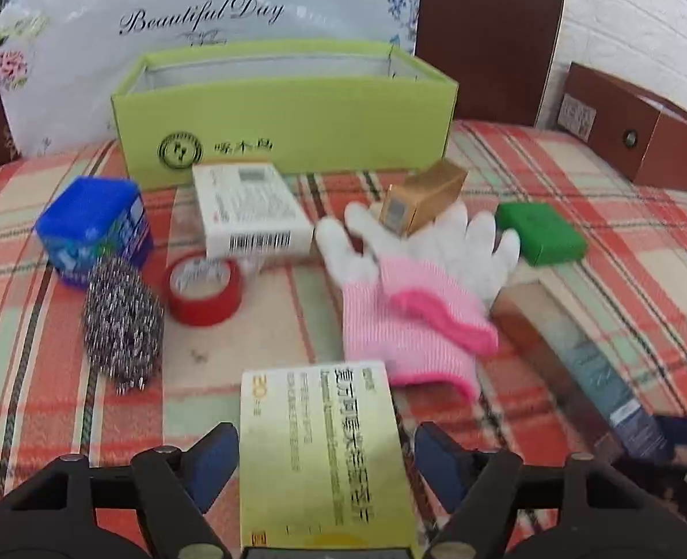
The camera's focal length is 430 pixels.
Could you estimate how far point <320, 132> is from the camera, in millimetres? 336 millimetres
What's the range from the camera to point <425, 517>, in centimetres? 16.2 centimetres
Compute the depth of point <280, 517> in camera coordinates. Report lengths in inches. 4.6 inches
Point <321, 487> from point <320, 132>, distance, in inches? 11.1 inches
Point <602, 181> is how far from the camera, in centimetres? 44.6 centimetres
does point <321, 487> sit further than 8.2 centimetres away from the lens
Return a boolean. true
